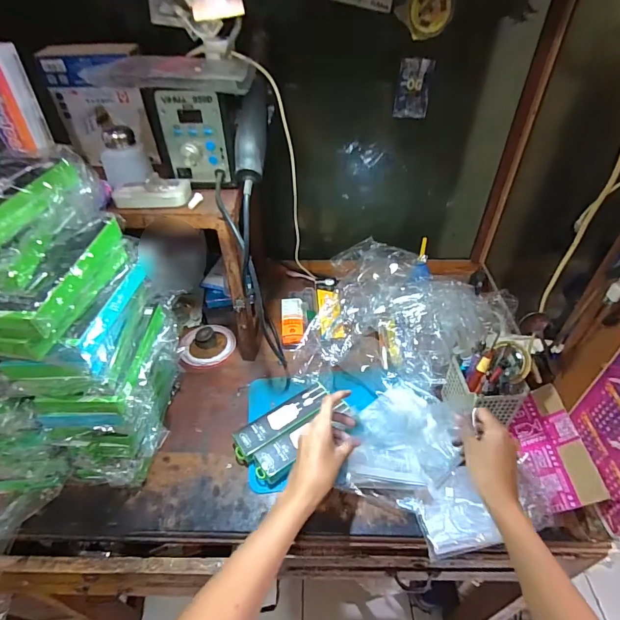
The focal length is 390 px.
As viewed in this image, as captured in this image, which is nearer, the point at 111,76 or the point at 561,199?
the point at 111,76

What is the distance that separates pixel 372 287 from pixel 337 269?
78 mm

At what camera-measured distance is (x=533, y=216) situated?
2.653ft

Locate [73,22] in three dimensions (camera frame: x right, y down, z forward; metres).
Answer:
(-0.420, -0.511, 0.691)

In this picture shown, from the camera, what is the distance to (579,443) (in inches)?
20.19

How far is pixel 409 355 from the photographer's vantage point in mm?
644

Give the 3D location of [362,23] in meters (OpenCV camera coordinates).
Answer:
(0.122, -0.662, 0.897)

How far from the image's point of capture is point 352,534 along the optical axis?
0.493 meters

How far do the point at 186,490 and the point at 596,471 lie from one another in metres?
0.534

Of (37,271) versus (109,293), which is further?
(109,293)

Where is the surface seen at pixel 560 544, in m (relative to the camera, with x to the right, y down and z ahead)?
(0.320, 0.299, 0.496)

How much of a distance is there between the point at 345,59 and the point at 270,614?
1428 mm

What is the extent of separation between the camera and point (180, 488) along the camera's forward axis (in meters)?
0.539

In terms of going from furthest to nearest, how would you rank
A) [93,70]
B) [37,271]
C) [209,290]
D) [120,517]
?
[209,290] → [120,517] → [93,70] → [37,271]

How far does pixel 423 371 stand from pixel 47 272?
0.520 metres

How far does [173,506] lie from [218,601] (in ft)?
0.726

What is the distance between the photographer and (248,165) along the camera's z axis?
1.517ft

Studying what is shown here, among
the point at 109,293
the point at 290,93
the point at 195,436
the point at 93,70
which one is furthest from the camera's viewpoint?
the point at 290,93

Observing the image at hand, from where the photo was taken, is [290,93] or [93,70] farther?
[290,93]

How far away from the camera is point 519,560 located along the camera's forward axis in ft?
1.192

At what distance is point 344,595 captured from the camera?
3.497 ft

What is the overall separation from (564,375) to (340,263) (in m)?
0.409

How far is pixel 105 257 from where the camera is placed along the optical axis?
1.369ft
